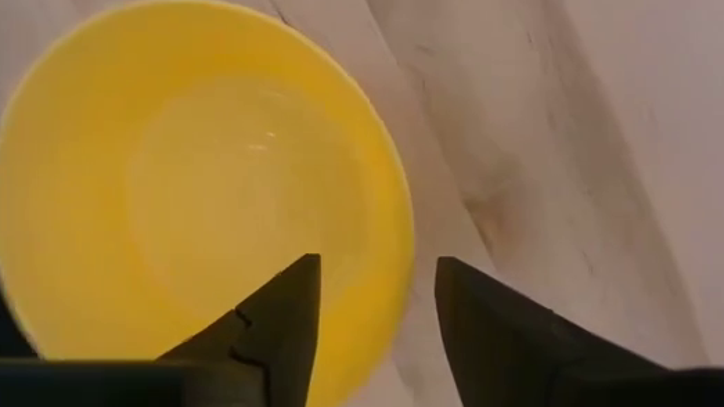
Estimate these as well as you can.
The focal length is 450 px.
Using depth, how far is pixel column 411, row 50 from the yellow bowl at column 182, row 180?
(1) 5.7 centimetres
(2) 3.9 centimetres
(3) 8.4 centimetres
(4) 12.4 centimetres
(3) 8.4 centimetres
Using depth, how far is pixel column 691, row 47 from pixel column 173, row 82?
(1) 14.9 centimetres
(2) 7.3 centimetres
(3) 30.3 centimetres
(1) 14.9 centimetres
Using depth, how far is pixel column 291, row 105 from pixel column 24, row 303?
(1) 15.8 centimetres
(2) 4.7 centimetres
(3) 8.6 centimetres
(3) 8.6 centimetres
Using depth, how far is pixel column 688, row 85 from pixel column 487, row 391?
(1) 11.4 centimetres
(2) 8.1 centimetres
(1) 11.4 centimetres
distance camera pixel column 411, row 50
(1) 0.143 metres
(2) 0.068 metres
(1) 0.143 metres
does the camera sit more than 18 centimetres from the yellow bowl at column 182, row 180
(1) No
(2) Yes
(1) No
